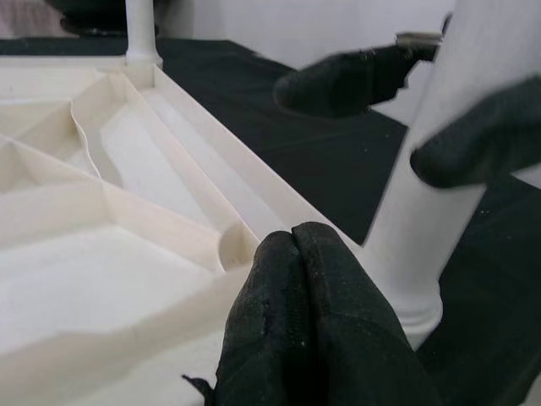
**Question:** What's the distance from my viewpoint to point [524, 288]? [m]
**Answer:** Maybe 0.263 m.

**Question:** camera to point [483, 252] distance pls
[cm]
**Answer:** That's 29.2 cm.

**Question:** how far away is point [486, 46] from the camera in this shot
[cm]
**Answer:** I'd say 10.2 cm.

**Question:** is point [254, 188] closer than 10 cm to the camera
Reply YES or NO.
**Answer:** NO

